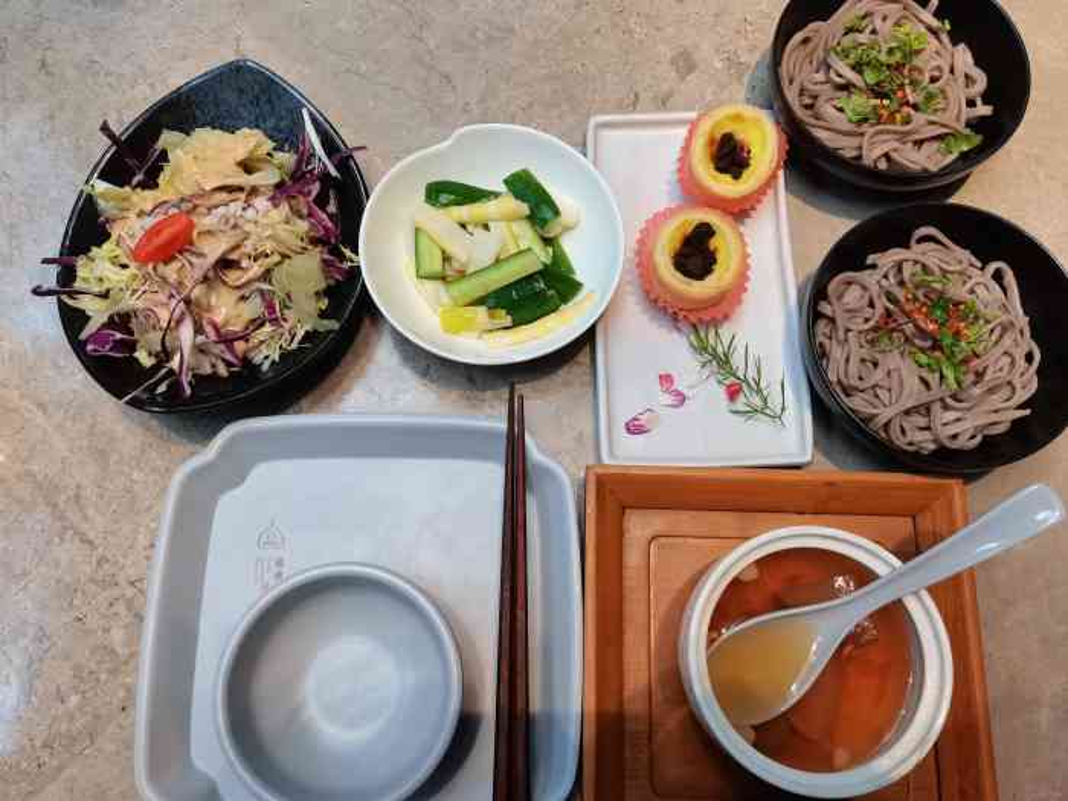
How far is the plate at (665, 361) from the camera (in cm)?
47.2
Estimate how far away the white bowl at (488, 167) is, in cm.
46.1
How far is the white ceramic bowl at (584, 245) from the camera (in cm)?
46.1
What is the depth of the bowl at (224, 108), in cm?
44.9
